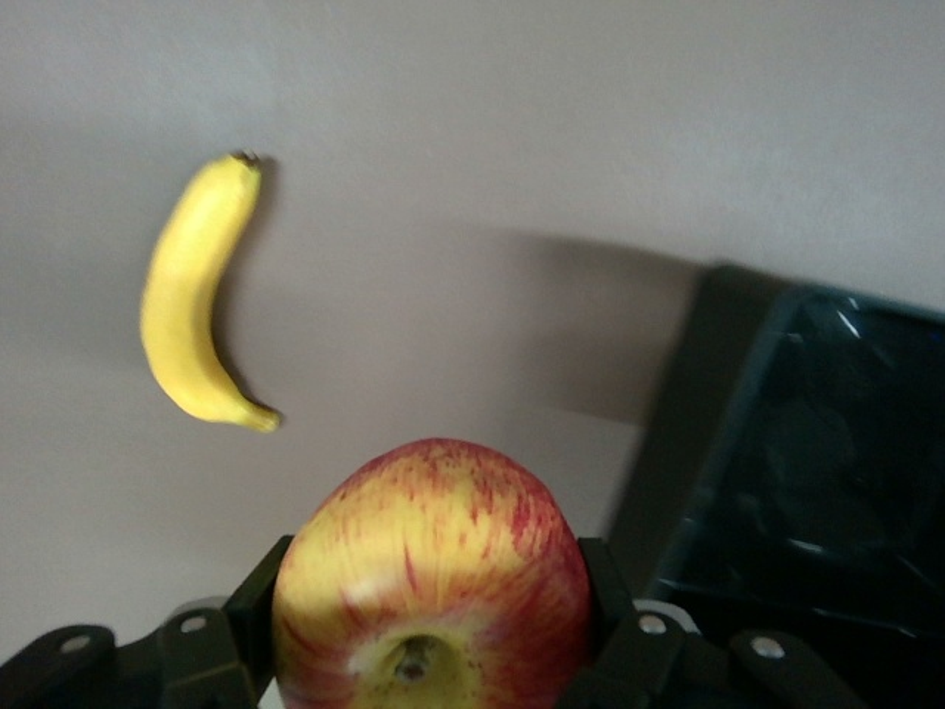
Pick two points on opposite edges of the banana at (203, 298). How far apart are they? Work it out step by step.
Physical size ≈ 16.5 cm
Edge pixels: (194, 176), (213, 421)
Apparent size = √((213 − 194)² + (421 − 176)²) = 246 px
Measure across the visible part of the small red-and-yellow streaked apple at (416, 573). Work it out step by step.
Physical size ≈ 6.6 cm
Edge pixels: (279, 573), (586, 573)
Apparent size = 586 − 279 = 307 px
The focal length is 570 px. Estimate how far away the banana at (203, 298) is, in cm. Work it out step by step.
Distance = focal length × physical size ÷ apparent size = 570 × 16.5 ÷ 246 = 38.2 cm
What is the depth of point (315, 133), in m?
0.367
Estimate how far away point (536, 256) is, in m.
0.392
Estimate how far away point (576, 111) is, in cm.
36.3
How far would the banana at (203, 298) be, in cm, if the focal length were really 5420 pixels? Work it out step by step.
Distance = focal length × physical size ÷ apparent size = 5420 × 16.5 ÷ 246 = 363.5 cm
